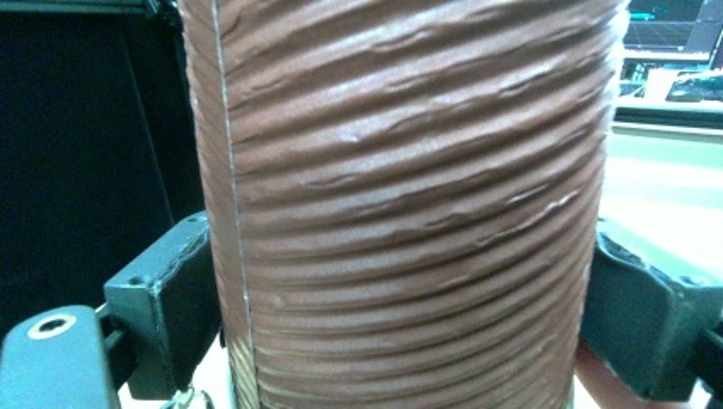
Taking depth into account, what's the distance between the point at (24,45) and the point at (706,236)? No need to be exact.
Roughly 202 cm in a straight line.

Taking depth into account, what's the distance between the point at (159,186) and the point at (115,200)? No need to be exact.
Roughly 15 cm in a straight line.

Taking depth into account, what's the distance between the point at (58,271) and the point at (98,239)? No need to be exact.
Roughly 12 cm in a straight line.

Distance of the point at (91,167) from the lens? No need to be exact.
Its depth is about 101 cm.

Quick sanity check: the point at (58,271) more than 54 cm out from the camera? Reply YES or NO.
YES

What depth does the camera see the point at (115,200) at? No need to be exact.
It's roughly 107 cm from the lens.

